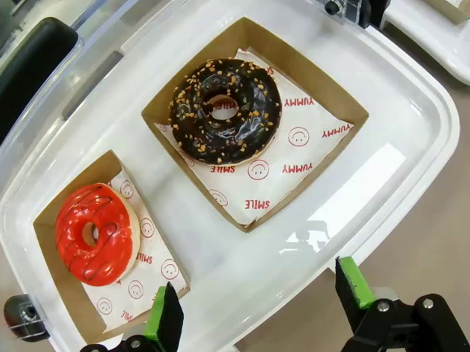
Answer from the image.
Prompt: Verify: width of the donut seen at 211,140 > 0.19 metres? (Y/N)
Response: N

